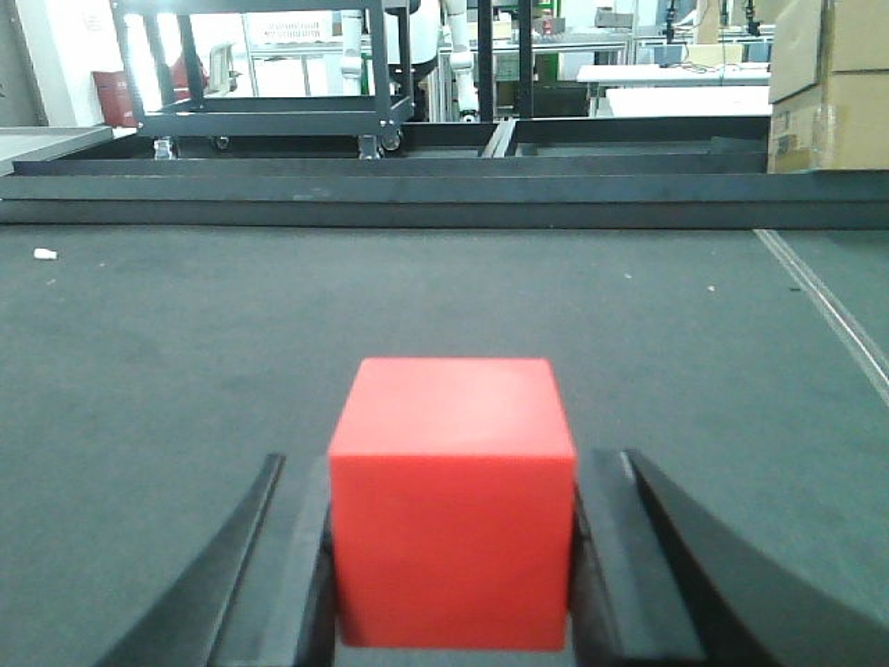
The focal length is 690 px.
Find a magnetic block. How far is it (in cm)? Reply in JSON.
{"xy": [452, 520], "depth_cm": 9.5}
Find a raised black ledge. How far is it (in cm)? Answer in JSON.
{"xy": [417, 193], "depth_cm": 99.0}
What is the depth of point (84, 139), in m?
1.702
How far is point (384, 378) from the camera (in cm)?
11.4
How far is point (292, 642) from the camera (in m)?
0.083
